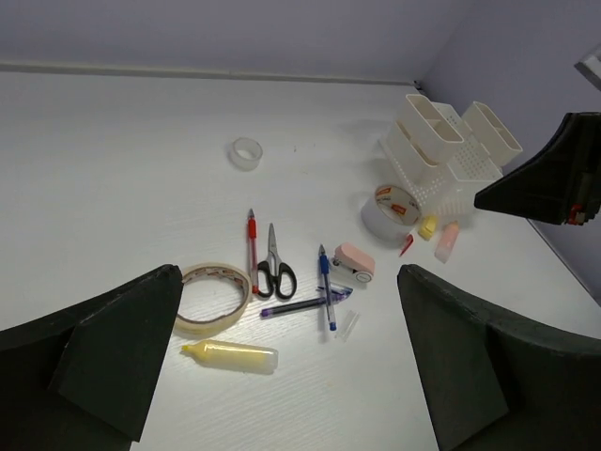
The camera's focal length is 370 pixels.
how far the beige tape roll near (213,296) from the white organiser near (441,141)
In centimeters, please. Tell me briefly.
About 38.9 cm apart.
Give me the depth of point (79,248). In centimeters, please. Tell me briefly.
Somewhere near 40.3 cm.
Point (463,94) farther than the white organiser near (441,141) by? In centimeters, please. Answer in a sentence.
It's 36.8 cm farther away.
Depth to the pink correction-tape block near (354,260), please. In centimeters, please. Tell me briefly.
Roughly 48.8 cm.
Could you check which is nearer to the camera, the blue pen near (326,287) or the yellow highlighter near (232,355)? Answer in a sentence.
The yellow highlighter is closer to the camera.
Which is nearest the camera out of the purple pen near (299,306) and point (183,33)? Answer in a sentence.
The purple pen near (299,306) is closer.
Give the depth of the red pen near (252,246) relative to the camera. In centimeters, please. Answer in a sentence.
It's roughly 48.0 cm from the lens.
